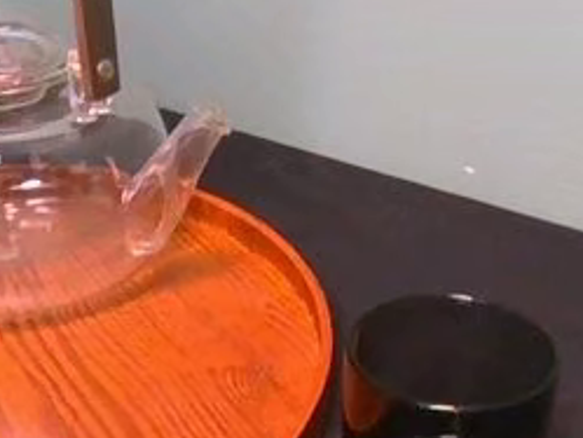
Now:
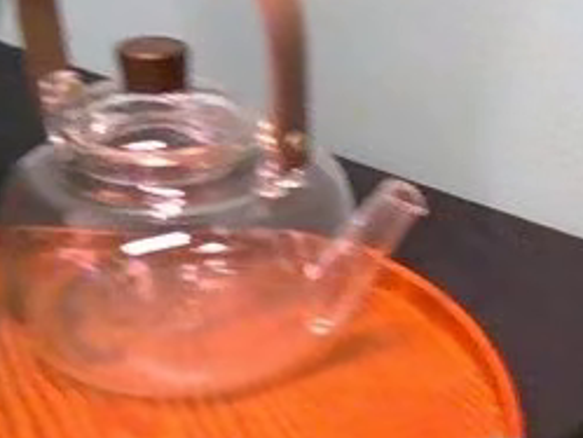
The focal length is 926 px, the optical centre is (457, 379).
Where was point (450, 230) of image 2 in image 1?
[271, 173]
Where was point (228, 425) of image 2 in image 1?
[52, 345]
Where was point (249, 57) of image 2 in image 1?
[65, 11]
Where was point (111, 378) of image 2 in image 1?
out of view
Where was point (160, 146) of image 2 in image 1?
out of view
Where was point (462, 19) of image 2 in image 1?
out of view
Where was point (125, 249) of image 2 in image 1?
out of view
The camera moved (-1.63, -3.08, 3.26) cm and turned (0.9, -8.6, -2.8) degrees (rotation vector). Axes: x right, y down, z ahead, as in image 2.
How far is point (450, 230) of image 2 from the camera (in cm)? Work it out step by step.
Match in image 1: (271, 173)
Lens distortion: small
Corrected for the turn = (271, 173) rotated by (-0.9, 8.6, 2.8) degrees = (422, 186)
Disparity in y = 186 − 230 = -44 px
Pixels from centre = 186 − 379 = -193 px
Depth = (focal length × move down − pixels from centre × move ahead) ÷ disparity = (926 × (-3.08) − (-193) × 3.26) ÷ (-44) = (-2852.08 − (-629.18)) ÷ (-44) = -2222.9 ÷ (-44) = 50.5 cm
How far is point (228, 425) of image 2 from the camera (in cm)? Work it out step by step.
Match in image 1: (52, 345)
Lens distortion: small
Corrected for the turn = (52, 345) rotated by (-0.9, 8.6, 2.8) degrees = (210, 346)
Disparity in y = 346 − 425 = -79 px
Pixels from centre = 346 − 379 = -33 px
Depth = (focal length × move down − pixels from centre × move ahead) ÷ disparity = (926 × (-3.08) − (-33) × 3.26) ÷ (-79) = (-2852.08 − (-107.58)) ÷ (-79) = -2744.5 ÷ (-79) = 34.7 cm
